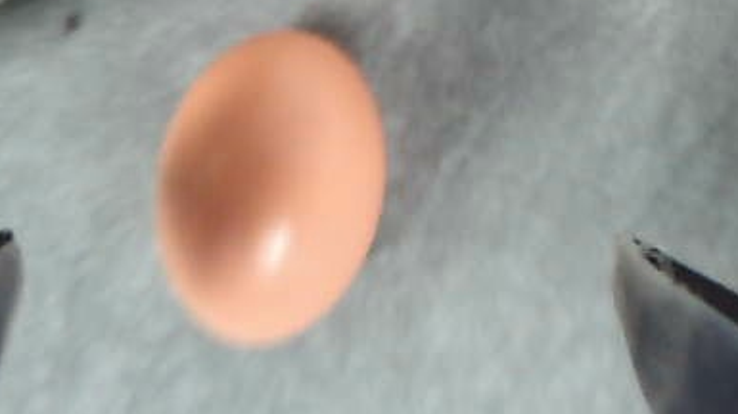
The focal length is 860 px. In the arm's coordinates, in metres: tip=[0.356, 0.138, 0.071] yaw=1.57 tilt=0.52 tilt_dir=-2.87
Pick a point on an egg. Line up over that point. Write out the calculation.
Egg: pixel (273, 184)
Going straight down, the gripper lands at: (355, 247)
Offset right in the image ~ -0.014 m
Offset up in the image ~ 0.011 m
Image right, in the arm's axes = (cos(yaw), sin(yaw)) = (cos(1.57), sin(1.57)) = (0.001, 1.000)
Image up, in the arm's axes = (-sin(yaw), cos(yaw)) = (-1.000, 0.001)
Move = offset right * image right + offset up * image up = -0.014 * (0.001, 1.000) + 0.011 * (-1.000, 0.001) = (-0.011, -0.014) m
Target = tip + move = (0.356, 0.138) + (-0.011, -0.014) = (0.345, 0.124) m
Distance to move = sqrt((-0.011)**2 + (-0.014)**2) = 0.018 m
Already lined up (within 0.02 m)? 0.018 < 0.02, so yes
